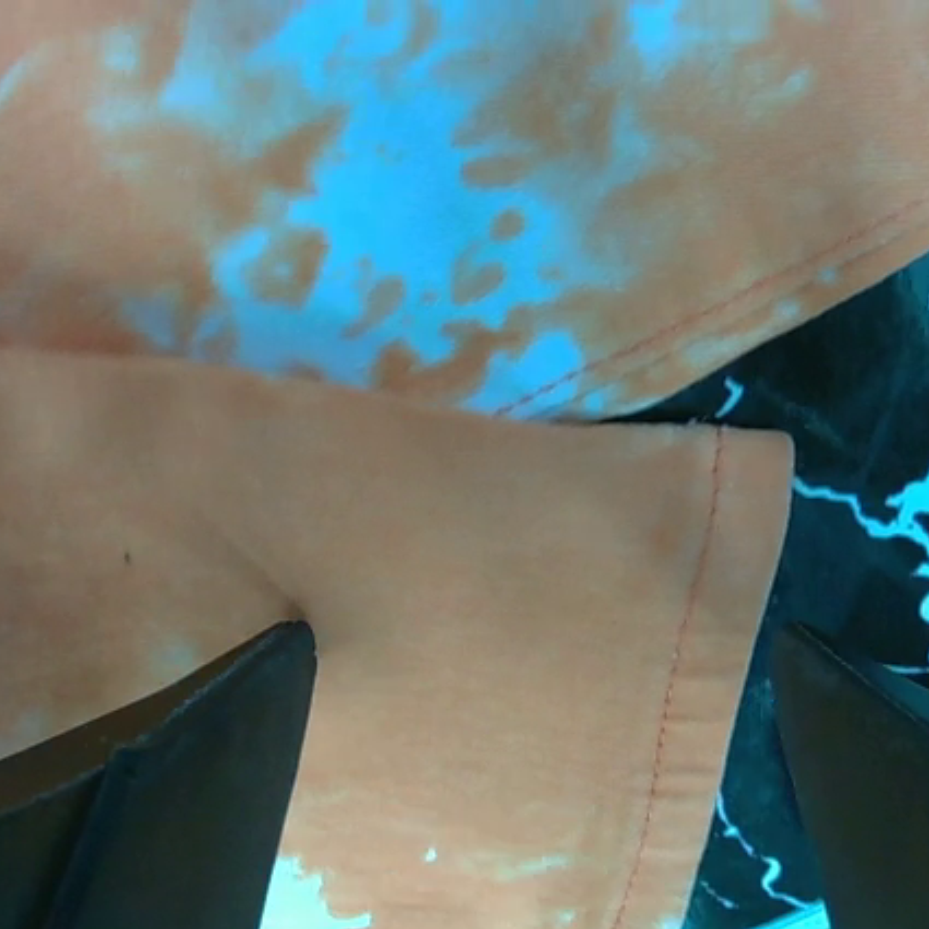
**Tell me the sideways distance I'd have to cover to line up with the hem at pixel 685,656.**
My estimate is 0.027 meters right.

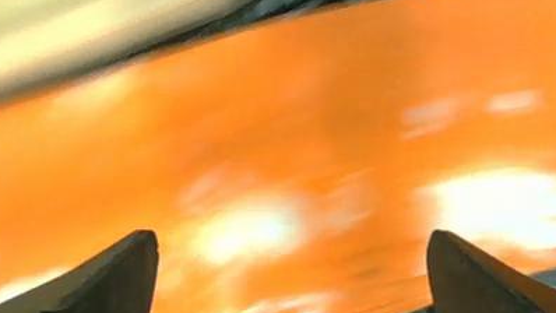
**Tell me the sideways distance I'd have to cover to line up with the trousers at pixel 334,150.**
My estimate is 0.022 meters right.

